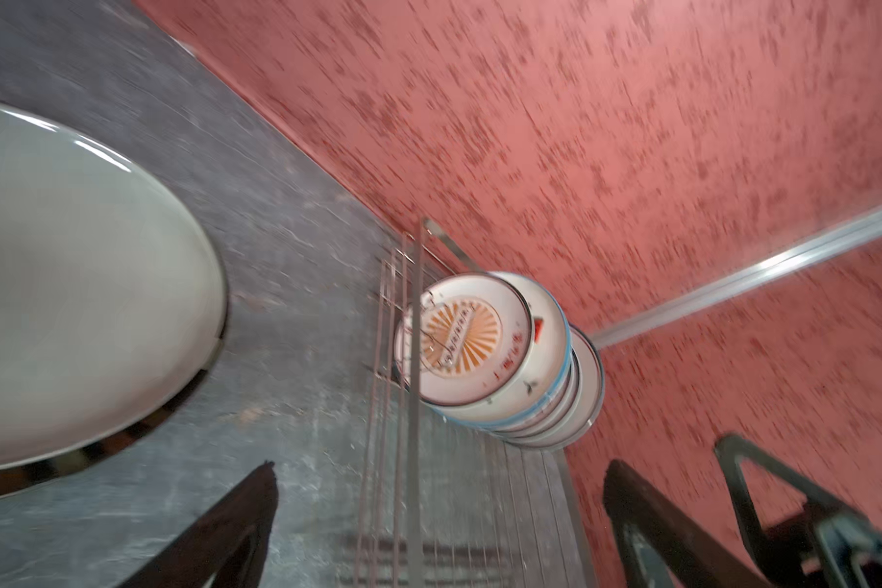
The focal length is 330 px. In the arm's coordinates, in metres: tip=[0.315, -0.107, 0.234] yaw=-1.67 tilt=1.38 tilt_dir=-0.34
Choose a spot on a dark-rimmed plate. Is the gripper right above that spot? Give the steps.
Dark-rimmed plate: at (126, 437)
Spot straight below the gripper: (140, 575)
Offset right in the picture ≈ -0.046 m
Offset up in the picture ≈ 0.053 m
Picture right, in the arm's axes = (cos(yaw), sin(yaw)) = (cos(-1.67), sin(-1.67)) = (-0.099, -0.995)
Picture up, in the arm's axes = (-sin(yaw), cos(yaw)) = (0.995, -0.099)
Move = offset right × picture right + offset up × picture up = -0.046 × (-0.099, -0.995) + 0.053 × (0.995, -0.099) = (0.057, 0.041) m
New position = tip + move = (0.315, -0.107) + (0.057, 0.041) = (0.372, -0.066) m
Distance to move = √(0.057² + 0.041²) = 0.070 m
Lined up (within 0.02 m)? 0.070 ≥ 0.02, so no
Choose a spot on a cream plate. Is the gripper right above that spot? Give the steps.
Cream plate: at (76, 305)
Spot straight below the gripper: (140, 575)
Offset right in the picture ≈ -0.105 m
Offset up in the picture ≈ 0.109 m
Picture right, in the arm's axes = (cos(yaw), sin(yaw)) = (cos(-1.67), sin(-1.67)) = (-0.099, -0.995)
Picture up, in the arm's axes = (-sin(yaw), cos(yaw)) = (0.995, -0.099)
Move = offset right × picture right + offset up × picture up = -0.105 × (-0.099, -0.995) + 0.109 × (0.995, -0.099) = (0.119, 0.094) m
New position = tip + move = (0.315, -0.107) + (0.119, 0.094) = (0.434, -0.013) m
Distance to move = √(0.119² + 0.094²) = 0.152 m
Lined up (within 0.02 m)? 0.152 ≥ 0.02, so no
